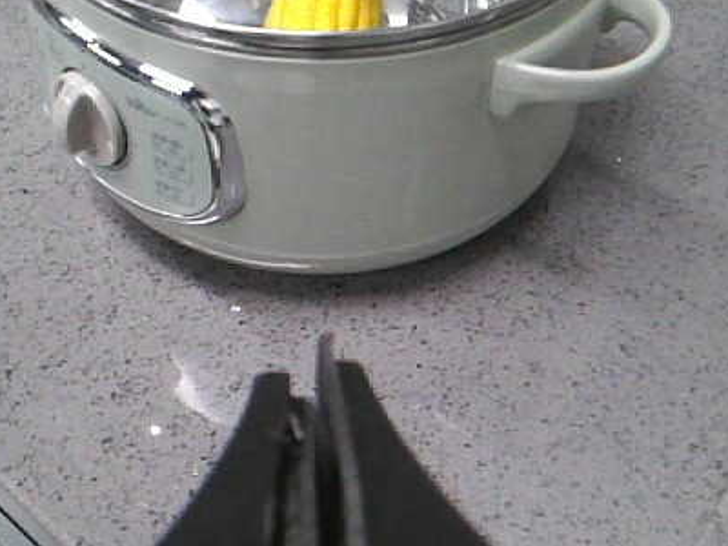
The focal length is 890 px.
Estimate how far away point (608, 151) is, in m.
0.450
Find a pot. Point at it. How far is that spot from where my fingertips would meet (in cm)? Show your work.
Where the fingertips would meet: pixel (317, 437), depth ~ 11.7 cm
Pot: pixel (283, 150), depth ~ 31.4 cm
Forward = object depth - fingertip depth = 31.4 - 11.7 = 19.7 cm
Right of the fingertips ~ -0.7 cm
Down from the fingertips ~ -4.7 cm
Straight-line distance = sqrt(forward**2 + right**2 + down**2) = sqrt(19.7**2 + (-0.7)**2 + (-4.7)**2) = 20.3 cm
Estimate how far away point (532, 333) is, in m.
0.375
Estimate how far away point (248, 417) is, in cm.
9.8
